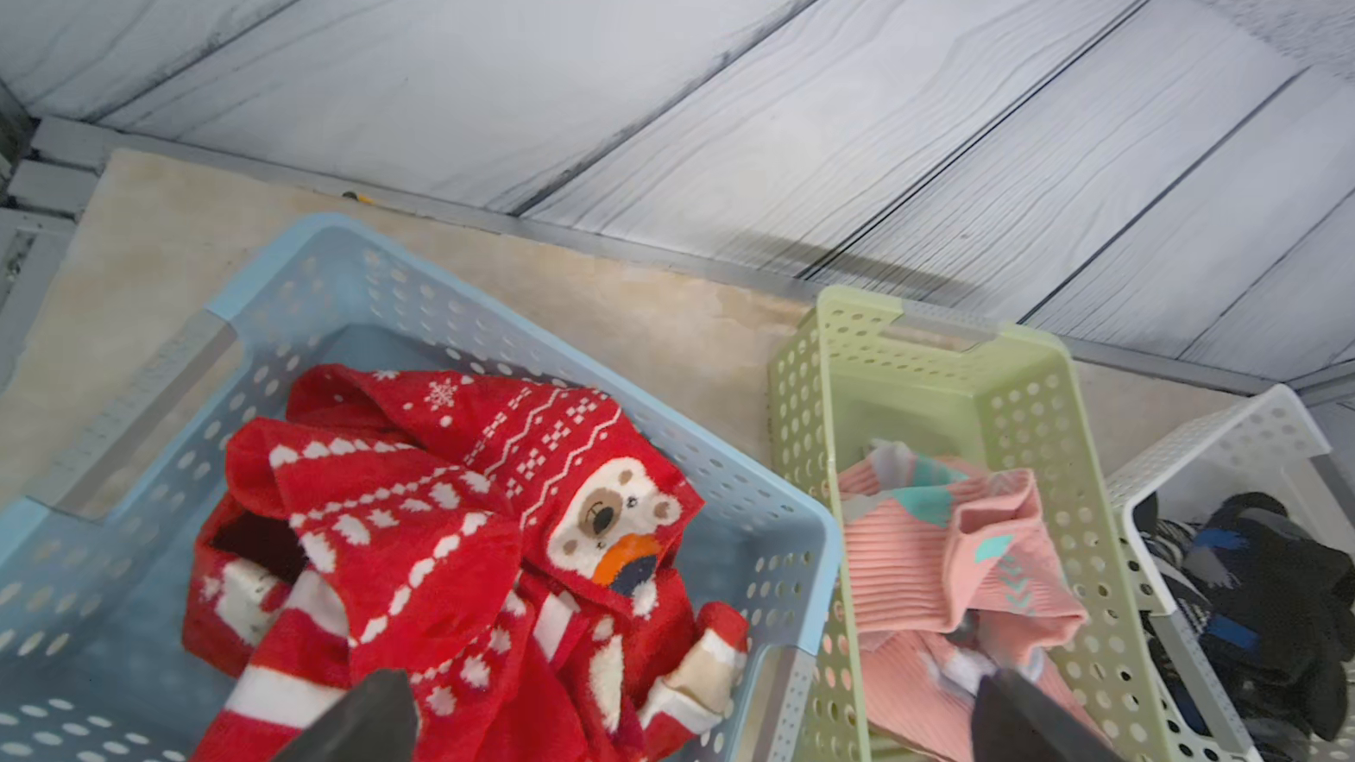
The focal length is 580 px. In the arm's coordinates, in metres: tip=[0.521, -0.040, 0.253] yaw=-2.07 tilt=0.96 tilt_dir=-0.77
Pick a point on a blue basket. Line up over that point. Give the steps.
Blue basket: at (37, 686)
Where the gripper would land: (527, 666)
Gap right in the picture ≈ -0.176 m
Gap up in the picture ≈ -0.006 m
Picture right, in the arm's axes = (cos(yaw), sin(yaw)) = (cos(-2.07), sin(-2.07)) = (-0.479, -0.878)
Picture up, in the arm's axes = (-sin(yaw), cos(yaw)) = (0.878, -0.479)
Move = gap right × picture right + gap up × picture up = -0.176 × (-0.479, -0.878) + (-0.006) × (0.878, -0.479) = (0.079, 0.157) m
New position = tip + move = (0.521, -0.040) + (0.079, 0.157) = (0.600, 0.117) m
Distance to move = √(0.079² + 0.157²) = 0.176 m
Lined up already (within 0.02 m)? 0.176 ≥ 0.02, so no
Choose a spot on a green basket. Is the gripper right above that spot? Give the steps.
Green basket: at (929, 377)
Where the gripper would land: (527, 666)
Gap right in the picture ≈ 0.283 m
Gap up in the picture ≈ 0.181 m
Picture right, in the arm's axes = (cos(yaw), sin(yaw)) = (cos(-2.07), sin(-2.07)) = (-0.479, -0.878)
Picture up, in the arm's axes = (-sin(yaw), cos(yaw)) = (0.878, -0.479)
Move = gap right × picture right + gap up × picture up = 0.283 × (-0.479, -0.878) + 0.181 × (0.878, -0.479) = (0.023, -0.335) m
New position = tip + move = (0.521, -0.040) + (0.023, -0.335) = (0.544, -0.375) m
Distance to move = √(0.023² + (-0.335)²) = 0.336 m
Lined up (within 0.02 m)? 0.336 ≥ 0.02, so no
